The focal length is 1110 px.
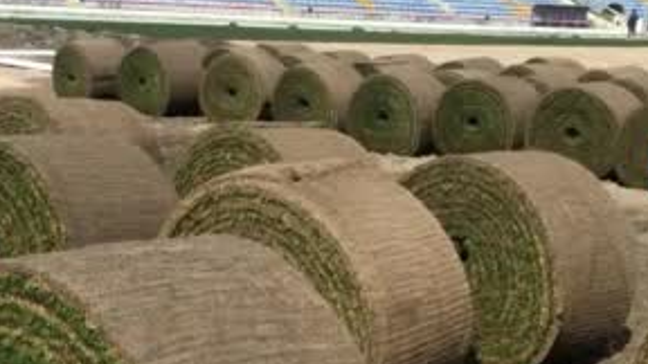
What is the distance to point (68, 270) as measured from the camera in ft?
11.2

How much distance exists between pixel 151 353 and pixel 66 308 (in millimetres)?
306

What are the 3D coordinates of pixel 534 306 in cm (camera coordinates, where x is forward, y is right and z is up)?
(594, 114, -68)

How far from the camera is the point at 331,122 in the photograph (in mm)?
14010

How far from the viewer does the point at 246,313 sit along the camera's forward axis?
3.55 metres

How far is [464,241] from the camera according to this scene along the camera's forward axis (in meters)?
6.29

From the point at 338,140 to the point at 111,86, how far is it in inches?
401

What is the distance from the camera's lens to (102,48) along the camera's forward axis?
17.4 meters

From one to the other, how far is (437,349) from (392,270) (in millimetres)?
501

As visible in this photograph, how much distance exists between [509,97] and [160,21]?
3068 centimetres

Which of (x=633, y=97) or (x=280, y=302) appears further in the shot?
(x=633, y=97)

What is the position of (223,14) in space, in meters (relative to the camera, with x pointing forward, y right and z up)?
(49.04, -4.30, 7.25)

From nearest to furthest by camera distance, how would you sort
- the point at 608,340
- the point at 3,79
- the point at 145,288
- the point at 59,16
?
the point at 145,288
the point at 608,340
the point at 3,79
the point at 59,16

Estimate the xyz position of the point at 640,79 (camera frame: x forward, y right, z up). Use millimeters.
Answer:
(13202, 3804, 1236)

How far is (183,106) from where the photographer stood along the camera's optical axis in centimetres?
1651

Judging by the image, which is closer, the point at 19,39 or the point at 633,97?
the point at 633,97

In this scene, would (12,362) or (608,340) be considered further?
(608,340)

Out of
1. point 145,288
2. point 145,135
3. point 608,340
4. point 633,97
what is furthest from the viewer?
point 633,97

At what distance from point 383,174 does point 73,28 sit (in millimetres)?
30572

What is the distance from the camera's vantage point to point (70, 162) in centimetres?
596

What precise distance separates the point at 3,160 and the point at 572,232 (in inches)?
120

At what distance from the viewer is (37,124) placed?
8.64m

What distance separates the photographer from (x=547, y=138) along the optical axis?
39.4ft
